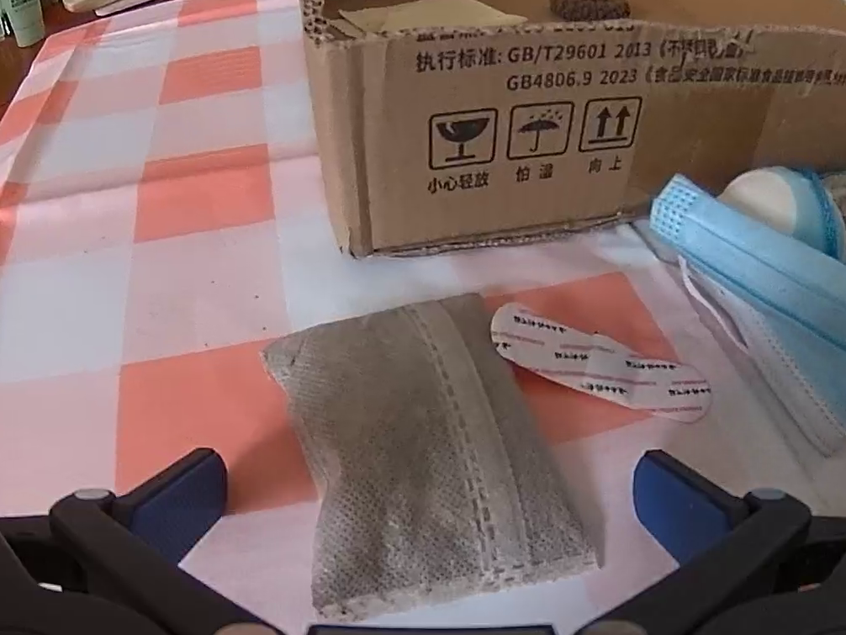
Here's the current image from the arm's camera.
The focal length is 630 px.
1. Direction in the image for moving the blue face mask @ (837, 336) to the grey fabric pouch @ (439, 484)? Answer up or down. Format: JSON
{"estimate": "down"}
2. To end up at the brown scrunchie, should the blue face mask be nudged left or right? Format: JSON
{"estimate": "left"}
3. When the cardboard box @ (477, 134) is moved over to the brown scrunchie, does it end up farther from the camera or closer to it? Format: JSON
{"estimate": "farther"}
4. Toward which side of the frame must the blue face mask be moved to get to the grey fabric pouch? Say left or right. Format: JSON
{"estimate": "left"}
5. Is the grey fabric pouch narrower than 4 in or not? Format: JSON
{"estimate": true}
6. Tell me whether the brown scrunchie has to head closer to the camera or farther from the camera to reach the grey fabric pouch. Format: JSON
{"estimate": "closer"}
